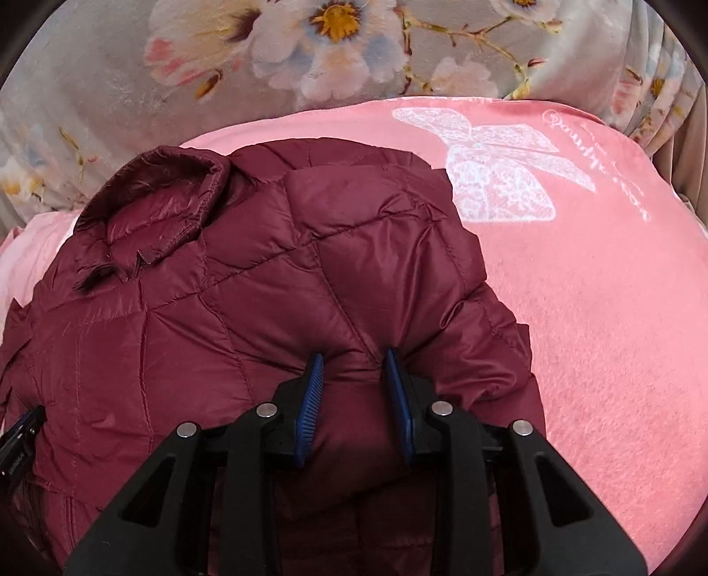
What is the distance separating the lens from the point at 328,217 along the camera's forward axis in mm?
134

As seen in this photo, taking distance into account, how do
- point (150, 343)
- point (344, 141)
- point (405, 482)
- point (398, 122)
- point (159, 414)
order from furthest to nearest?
point (398, 122)
point (344, 141)
point (150, 343)
point (159, 414)
point (405, 482)

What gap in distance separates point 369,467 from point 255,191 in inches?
6.72

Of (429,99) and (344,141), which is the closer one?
(344,141)

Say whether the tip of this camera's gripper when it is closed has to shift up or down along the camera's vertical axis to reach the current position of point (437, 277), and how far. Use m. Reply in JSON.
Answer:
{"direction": "up", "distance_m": 0.041}

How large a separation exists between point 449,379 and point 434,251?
57mm

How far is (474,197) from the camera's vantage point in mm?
205

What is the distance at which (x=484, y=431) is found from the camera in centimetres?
6.7

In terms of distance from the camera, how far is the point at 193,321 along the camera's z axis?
0.135 m

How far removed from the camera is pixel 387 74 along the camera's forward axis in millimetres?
316

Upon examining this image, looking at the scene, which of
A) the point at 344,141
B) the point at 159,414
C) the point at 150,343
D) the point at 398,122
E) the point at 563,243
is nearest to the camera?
the point at 159,414

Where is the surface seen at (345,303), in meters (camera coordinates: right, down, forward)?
(-0.004, 0.007, 0.122)

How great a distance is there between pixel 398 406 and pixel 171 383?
0.119m

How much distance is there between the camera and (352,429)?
9.5 cm

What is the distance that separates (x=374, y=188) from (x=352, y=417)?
0.370ft

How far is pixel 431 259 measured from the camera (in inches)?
4.67

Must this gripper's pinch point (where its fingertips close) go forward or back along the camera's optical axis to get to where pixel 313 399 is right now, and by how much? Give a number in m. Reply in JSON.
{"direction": "back", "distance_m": 0.038}

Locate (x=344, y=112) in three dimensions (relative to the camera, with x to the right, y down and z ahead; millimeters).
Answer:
(-13, -252, 335)

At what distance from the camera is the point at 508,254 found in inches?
6.64

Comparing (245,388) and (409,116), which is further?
(409,116)

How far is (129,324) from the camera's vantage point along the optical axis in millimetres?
138

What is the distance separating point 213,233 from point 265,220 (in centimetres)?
4.4

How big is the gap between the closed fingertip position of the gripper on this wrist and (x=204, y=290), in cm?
9.5

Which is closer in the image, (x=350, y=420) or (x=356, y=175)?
(x=350, y=420)

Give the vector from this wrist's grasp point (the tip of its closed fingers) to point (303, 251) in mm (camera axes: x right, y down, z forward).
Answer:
(-26, -54, 3)

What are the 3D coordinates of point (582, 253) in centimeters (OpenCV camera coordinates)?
(18.6, -2.7, 16.2)

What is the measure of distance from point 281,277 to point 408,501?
115mm
